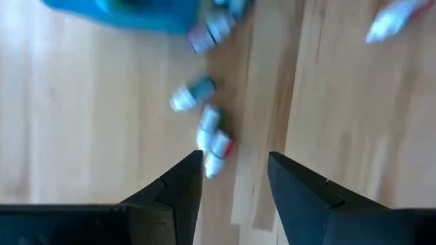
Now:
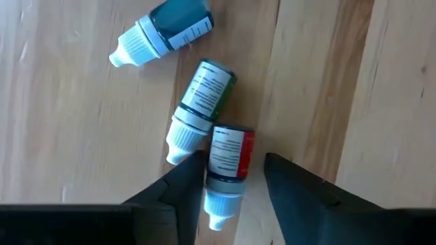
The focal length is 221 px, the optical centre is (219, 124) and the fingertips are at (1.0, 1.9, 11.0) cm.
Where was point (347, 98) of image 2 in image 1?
[286, 117]
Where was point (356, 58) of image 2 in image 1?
[289, 98]
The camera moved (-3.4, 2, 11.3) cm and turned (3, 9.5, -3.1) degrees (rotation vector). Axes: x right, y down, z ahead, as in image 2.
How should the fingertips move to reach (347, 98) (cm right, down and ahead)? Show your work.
In image 1: (286, 117)
Lens distortion: small
Without the rotation = (286, 117) rotated by (-3, -9.5, 3.1) degrees = (248, 131)
Shift in x = 248 - 347 = -99 px
Pixels from centre = 248 - 219 = 29 px
Depth = (focal length * move right - pixels from centre * move ahead) / shift = (221 * (-3.4) - 29 * 11.3) / (-99) = (-751.4 - 327.7) / (-99) = -1079.1 / (-99) = 10.9 cm
Right of the camera = (x - centre x) * depth / focal length = (347 - 219) * 10.9 / 221 = 6.3 cm
Down from the camera = (y - centre y) * depth / focal length = (98 - 124) * 10.9 / 221 = -1.3 cm
Offset = (right, down, depth) - fingertips = (6.3, -1.3, 10.9) - (1.0, 1.9, 11.0) = (5.3, -3.2, -0.1) cm
Between the fingers? no
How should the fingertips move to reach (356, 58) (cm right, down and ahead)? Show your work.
In image 1: (289, 98)
Lens distortion: small
Without the rotation = (289, 98) rotated by (-3, -9.5, 3.1) degrees = (251, 113)
Shift in x = 251 - 356 = -105 px
Pixels from centre = 251 - 219 = 32 px
Depth = (focal length * move right - pixels from centre * move ahead) / shift = (221 * (-3.4) - 32 * 11.3) / (-105) = (-751.4 - 361.6) / (-105) = -1113 / (-105) = 10.6 cm
Right of the camera = (x - centre x) * depth / focal length = (356 - 219) * 10.6 / 221 = 6.6 cm
Down from the camera = (y - centre y) * depth / focal length = (58 - 124) * 10.6 / 221 = -3.2 cm
Offset = (right, down, depth) - fingertips = (6.6, -3.2, 10.6) - (1.0, 1.9, 11.0) = (5.6, -5.1, -0.4) cm
Between the fingers? no
